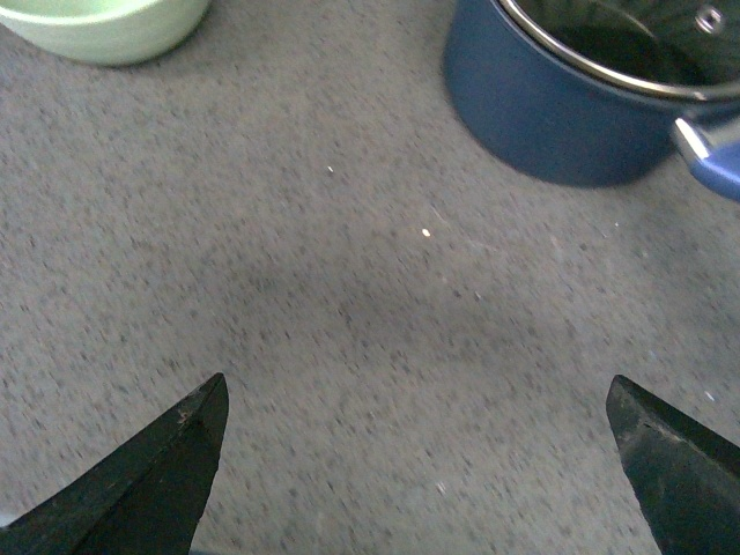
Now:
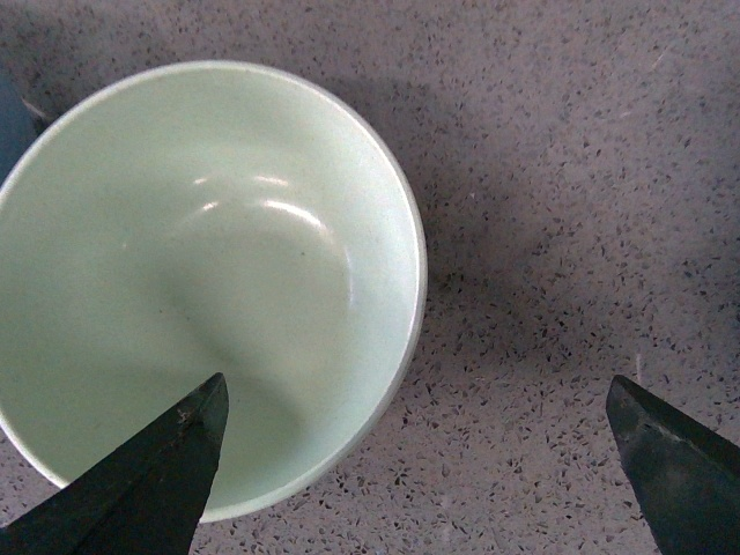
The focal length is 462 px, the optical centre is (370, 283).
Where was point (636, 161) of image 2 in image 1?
out of view
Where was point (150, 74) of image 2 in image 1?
out of view
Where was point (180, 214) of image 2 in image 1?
out of view
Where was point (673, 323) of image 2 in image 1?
[383, 41]
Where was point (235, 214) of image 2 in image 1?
out of view
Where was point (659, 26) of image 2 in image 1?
out of view
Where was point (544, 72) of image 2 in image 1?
out of view
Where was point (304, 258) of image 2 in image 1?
out of view
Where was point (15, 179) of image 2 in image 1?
out of view
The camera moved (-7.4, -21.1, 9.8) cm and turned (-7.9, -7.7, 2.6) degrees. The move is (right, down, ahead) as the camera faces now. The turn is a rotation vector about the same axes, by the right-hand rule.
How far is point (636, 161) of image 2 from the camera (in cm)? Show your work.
In image 1: out of view, so can't triangulate
Depth ~ 18.1 cm
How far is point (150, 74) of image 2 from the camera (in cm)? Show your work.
In image 1: out of view, so can't triangulate
Depth ~ 13.5 cm
